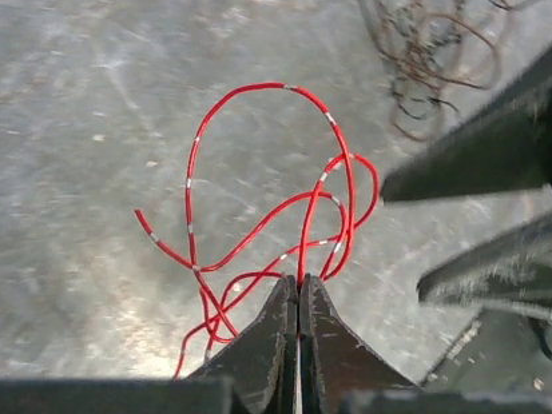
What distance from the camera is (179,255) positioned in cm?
25.1

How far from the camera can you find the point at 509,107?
17.3cm

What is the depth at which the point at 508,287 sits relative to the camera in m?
0.162

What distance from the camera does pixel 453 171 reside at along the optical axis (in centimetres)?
18.7

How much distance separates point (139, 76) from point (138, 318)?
0.370ft

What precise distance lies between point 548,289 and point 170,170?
0.171 metres

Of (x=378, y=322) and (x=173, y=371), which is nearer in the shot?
(x=173, y=371)

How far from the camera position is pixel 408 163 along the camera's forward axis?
0.191 m

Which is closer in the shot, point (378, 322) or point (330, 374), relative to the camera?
point (330, 374)

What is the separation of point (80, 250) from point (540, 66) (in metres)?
0.193

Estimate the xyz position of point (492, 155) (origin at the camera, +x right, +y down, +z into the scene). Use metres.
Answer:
(0.078, -0.018, 0.185)

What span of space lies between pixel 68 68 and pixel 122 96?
0.98 inches

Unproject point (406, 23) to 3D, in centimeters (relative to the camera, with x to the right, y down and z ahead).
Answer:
(9.3, -13.0, 36.9)

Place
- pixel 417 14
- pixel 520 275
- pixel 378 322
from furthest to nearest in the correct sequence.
pixel 417 14
pixel 378 322
pixel 520 275

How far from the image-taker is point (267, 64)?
0.296 metres

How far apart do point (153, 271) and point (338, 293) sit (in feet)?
0.360

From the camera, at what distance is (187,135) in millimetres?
262

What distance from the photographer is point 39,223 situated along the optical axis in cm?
22.0

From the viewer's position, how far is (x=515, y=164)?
0.191 meters

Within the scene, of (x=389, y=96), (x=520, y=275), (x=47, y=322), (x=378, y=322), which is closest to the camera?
(x=520, y=275)

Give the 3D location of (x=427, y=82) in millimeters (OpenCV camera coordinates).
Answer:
(108, -89, 371)

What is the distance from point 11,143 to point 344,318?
0.171m

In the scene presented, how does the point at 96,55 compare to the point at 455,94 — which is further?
the point at 455,94
